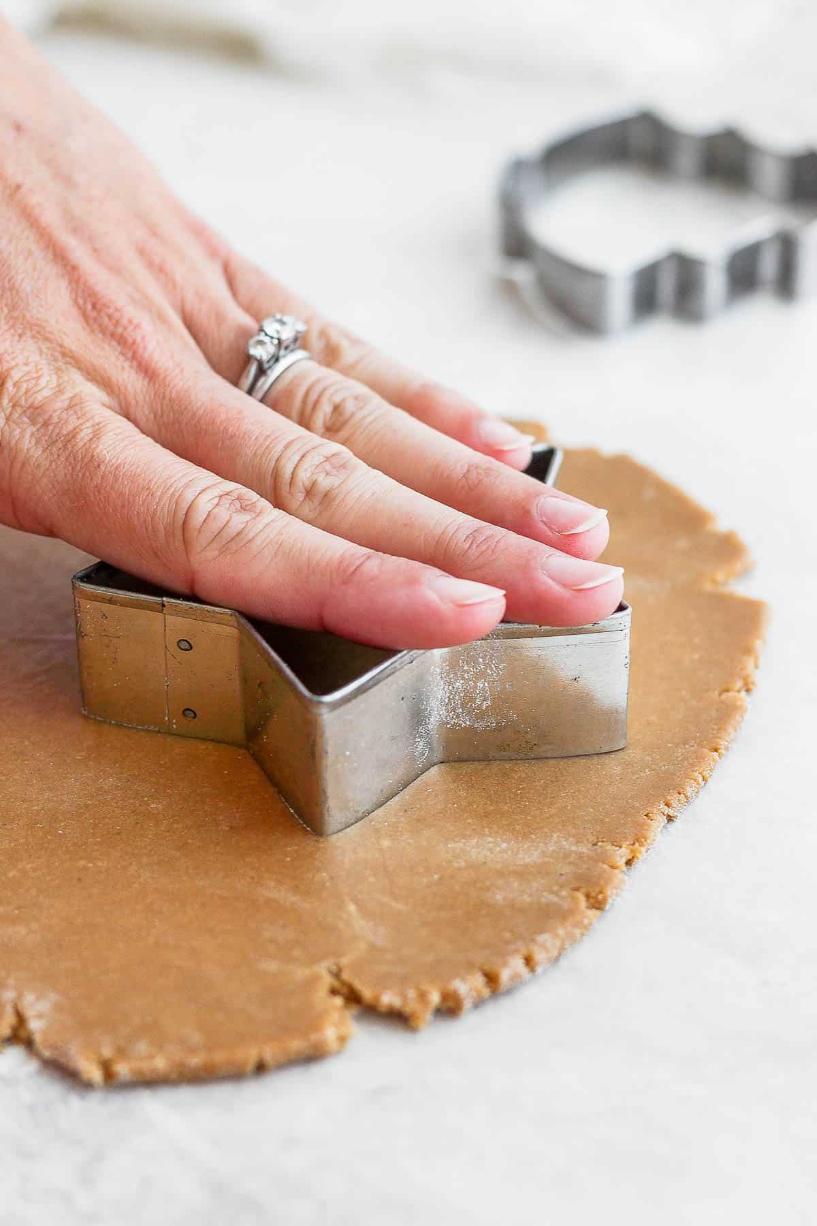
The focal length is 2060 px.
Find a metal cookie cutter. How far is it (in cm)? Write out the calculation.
Location: (348, 692)
Endpoints: (84, 672), (622, 711)
Apparent size = sqrt((622 - 84)^2 + (711 - 672)^2) = 539 px
Physical size ≈ 8.5 cm
Depth = focal length * physical size / apparent size = 2060 * 8.5 / 539 = 32.5 cm
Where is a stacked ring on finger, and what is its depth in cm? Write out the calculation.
Location: (272, 353)
Endpoints: (249, 394), (294, 317)
Apparent size = sqrt((294 - 249)^2 + (394 - 317)^2) = 89 px
Physical size ≈ 1.6 cm
Depth = focal length * physical size / apparent size = 2060 * 1.6 / 89 = 37.0 cm
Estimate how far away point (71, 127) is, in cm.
39.1
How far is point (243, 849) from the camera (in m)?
0.315
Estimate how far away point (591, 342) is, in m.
0.475
